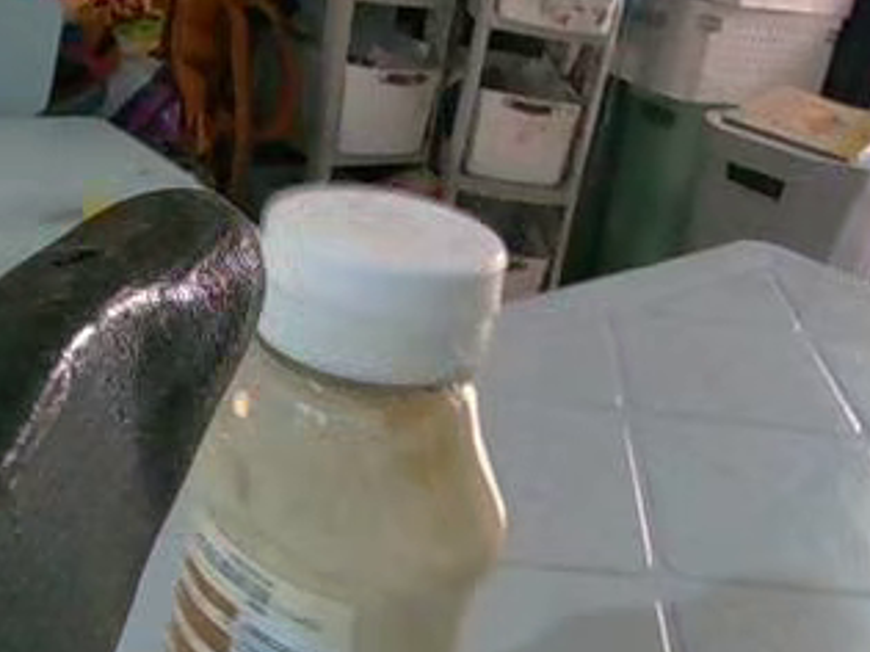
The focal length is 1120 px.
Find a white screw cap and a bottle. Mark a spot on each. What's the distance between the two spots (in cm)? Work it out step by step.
White screw cap: at (385, 280), depth ≈ 15.9 cm
Bottle: at (343, 498), depth ≈ 16.6 cm
Gap in the image plane ≈ 3.4 cm
Depth gap = 16.6 − 15.9 = 0.7 cm
Total distance = √(gap in the image plane² + depth gap²) = √(3.4² + 0.7²) = 3.5 cm
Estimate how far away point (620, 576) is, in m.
0.346
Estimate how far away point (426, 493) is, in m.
0.172
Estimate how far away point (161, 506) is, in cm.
8.3
